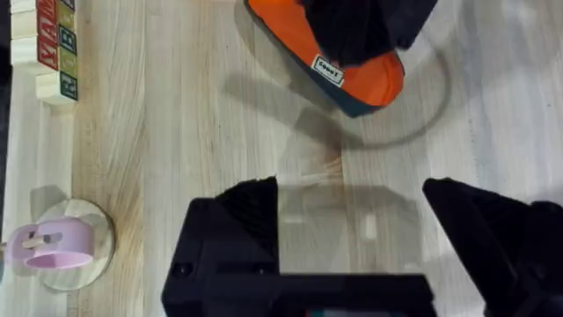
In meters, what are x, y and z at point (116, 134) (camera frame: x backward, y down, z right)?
(-0.384, -0.033, -0.195)

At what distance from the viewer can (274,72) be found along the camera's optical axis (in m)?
0.37

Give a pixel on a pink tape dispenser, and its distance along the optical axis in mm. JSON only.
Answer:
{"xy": [53, 245], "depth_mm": 280}

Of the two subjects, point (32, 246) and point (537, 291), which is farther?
point (32, 246)

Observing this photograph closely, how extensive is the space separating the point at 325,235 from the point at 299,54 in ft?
0.64

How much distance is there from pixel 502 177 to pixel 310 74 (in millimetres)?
229

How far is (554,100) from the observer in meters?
0.34

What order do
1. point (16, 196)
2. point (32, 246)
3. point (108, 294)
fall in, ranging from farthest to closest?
point (16, 196) > point (108, 294) > point (32, 246)

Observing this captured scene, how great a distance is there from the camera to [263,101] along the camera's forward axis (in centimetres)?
37.0

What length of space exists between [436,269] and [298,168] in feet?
0.58

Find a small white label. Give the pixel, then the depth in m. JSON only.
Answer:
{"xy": [327, 71], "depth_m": 0.324}

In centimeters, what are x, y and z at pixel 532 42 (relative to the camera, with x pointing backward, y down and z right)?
(-34.8, -12.9, 27.6)

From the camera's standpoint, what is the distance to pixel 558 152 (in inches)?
13.02

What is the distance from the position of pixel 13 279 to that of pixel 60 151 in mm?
156

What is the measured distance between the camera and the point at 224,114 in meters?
0.37

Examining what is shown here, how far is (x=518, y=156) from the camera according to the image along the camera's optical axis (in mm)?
334

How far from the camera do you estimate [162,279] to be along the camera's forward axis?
35.5cm

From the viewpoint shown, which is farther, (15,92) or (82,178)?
(15,92)

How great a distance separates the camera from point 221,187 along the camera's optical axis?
362 millimetres
